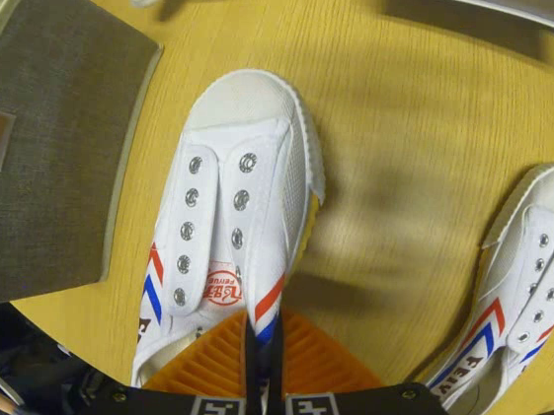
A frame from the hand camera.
What is the depth value of the grey fabric storage box at x=18, y=142? Round it. Don't use digits.
Answer:
sixteen centimetres
Estimate the distance from the camera to the wooden table at x=413, y=112. Round it. Don't use digits.
Answer:
twenty-three centimetres
distance from camera to pixel x=383, y=142? Round it. Don't use digits.
Answer:
twenty-four centimetres
Which would the camera see as farther away: pixel x=518, y=204 or pixel x=200, y=77?
Answer:
pixel x=200, y=77
Compute the depth of pixel x=369, y=357 in camera coordinates. Round it. Don't use digits.
Answer:
twenty-four centimetres
How far does the camera sit from pixel x=408, y=32? Round it. Don't use digits.
Answer:
twenty-three centimetres
How far does pixel x=309, y=28 lie from the point of view of this shot? Round it. Don't use digits.
Answer:
twenty-five centimetres
